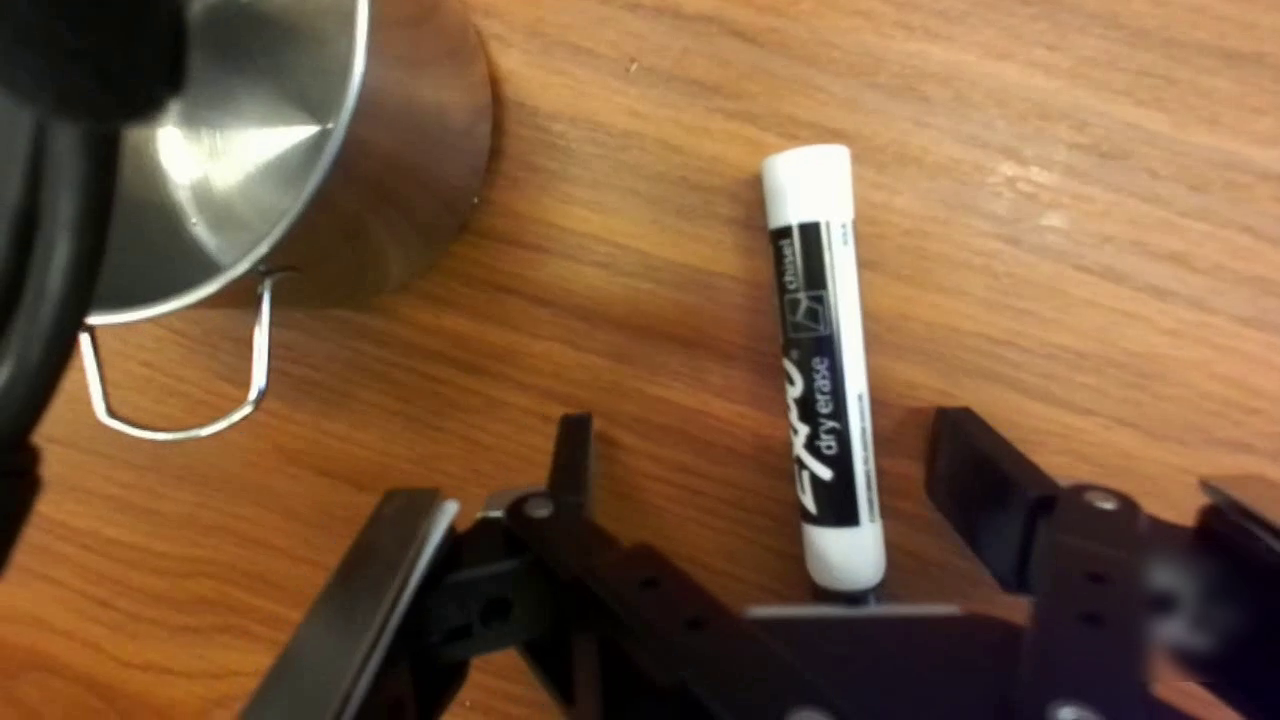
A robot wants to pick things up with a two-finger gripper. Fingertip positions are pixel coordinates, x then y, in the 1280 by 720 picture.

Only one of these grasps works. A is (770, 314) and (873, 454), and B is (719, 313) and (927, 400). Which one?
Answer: B

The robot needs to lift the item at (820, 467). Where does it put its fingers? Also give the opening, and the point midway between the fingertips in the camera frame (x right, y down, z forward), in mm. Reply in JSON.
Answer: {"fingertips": [[735, 392], [911, 375]], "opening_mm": 40, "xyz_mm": [42, 5, 172]}

